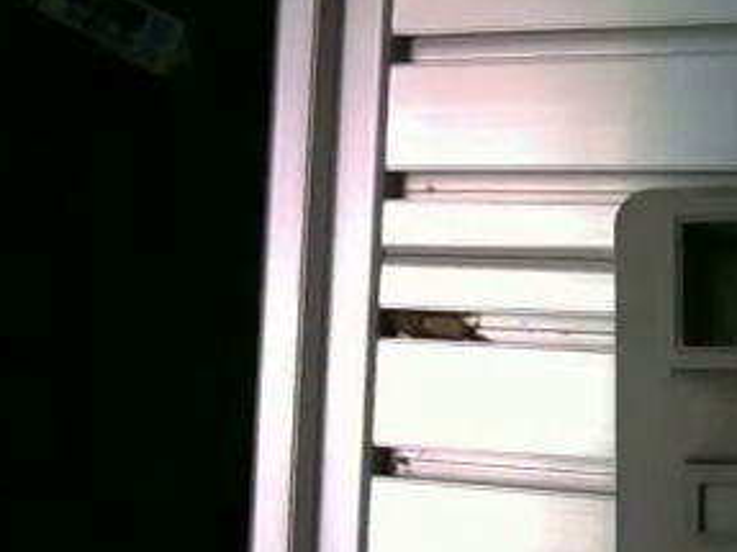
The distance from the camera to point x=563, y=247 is 260 millimetres.
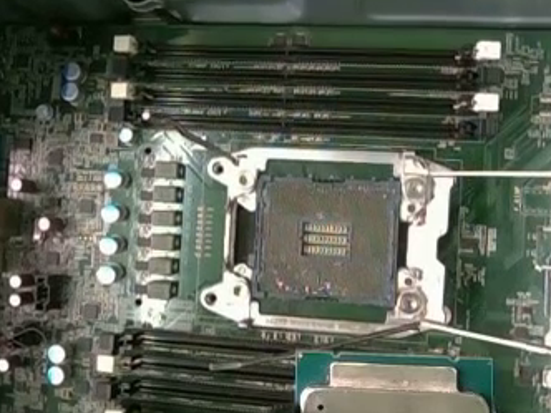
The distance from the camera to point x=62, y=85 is 269 millimetres.
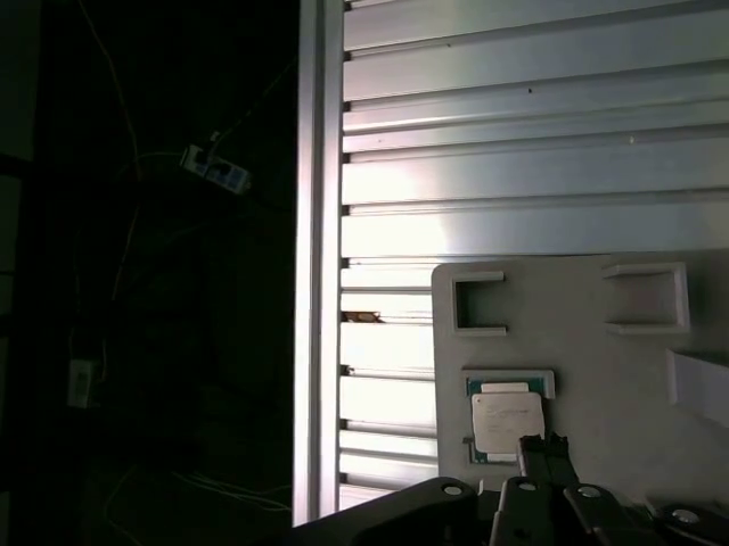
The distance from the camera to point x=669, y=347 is 267 millimetres.
